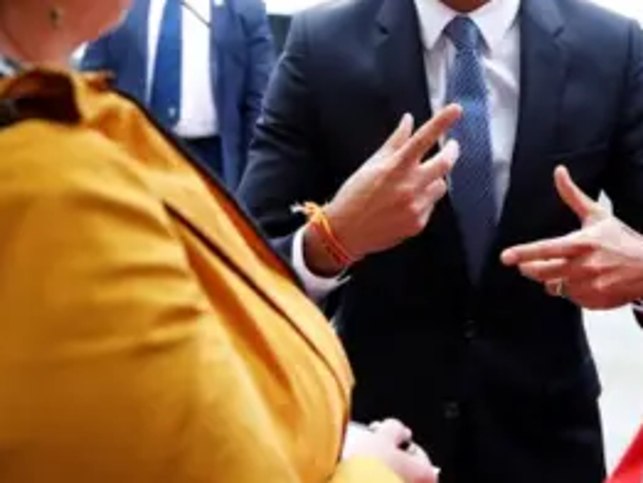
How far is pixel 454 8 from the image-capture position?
200cm

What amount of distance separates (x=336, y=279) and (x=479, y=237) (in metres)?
0.23

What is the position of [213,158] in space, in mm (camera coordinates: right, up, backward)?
(-403, 313, -4807)

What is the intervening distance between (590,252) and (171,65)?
329 cm

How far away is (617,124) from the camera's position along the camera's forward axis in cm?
199

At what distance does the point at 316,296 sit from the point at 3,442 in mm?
1093

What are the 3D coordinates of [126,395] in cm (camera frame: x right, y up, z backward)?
(-13, -10, -87)

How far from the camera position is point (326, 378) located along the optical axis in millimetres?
1123

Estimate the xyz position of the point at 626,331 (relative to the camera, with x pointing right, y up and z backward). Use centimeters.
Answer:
(132, -39, -539)

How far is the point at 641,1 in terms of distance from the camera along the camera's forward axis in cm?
896

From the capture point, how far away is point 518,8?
6.62 ft

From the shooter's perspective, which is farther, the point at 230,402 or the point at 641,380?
the point at 641,380

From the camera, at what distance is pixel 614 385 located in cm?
471

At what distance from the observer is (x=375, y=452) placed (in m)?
1.27

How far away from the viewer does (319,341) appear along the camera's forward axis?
1.14 m

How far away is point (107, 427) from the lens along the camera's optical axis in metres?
0.87

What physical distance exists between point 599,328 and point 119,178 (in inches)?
186

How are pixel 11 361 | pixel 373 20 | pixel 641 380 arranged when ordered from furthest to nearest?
1. pixel 641 380
2. pixel 373 20
3. pixel 11 361

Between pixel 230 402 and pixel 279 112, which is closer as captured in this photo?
pixel 230 402

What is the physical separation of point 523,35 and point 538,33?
0.02 meters

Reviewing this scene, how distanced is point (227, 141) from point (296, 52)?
2.76 meters

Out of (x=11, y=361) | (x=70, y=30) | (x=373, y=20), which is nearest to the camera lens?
(x=11, y=361)

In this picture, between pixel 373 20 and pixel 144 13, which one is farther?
pixel 144 13
